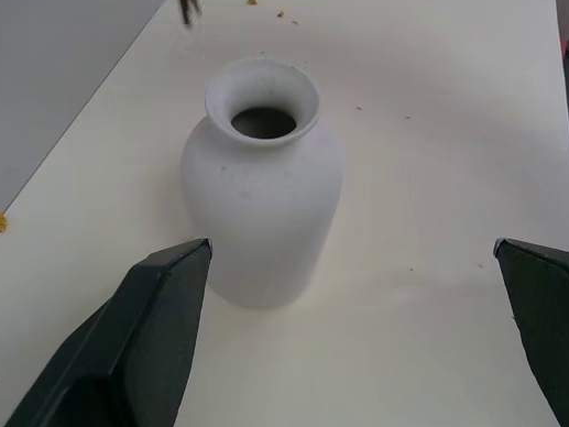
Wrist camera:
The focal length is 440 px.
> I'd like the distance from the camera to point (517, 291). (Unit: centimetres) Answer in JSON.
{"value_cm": 9}
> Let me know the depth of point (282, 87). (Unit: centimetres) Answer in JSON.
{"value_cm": 19}
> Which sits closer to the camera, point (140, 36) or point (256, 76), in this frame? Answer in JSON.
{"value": "point (256, 76)"}
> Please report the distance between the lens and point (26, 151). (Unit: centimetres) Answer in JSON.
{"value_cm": 34}
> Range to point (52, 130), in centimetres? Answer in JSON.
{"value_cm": 36}
